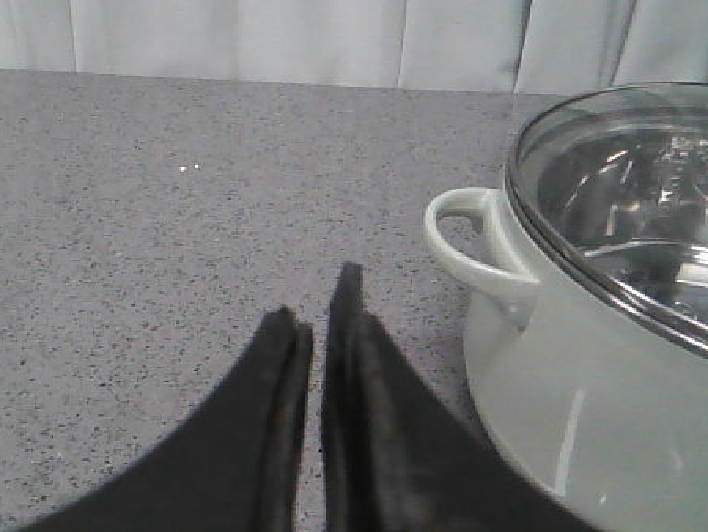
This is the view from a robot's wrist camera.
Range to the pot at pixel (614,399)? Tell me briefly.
Its depth is about 289 mm.
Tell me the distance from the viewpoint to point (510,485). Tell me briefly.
Looks like 77 mm.
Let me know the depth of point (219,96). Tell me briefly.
It's roughly 723 mm from the lens.
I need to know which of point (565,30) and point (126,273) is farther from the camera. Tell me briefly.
Looks like point (565,30).
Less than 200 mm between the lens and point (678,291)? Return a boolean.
false
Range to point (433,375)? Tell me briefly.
436 mm from the camera.
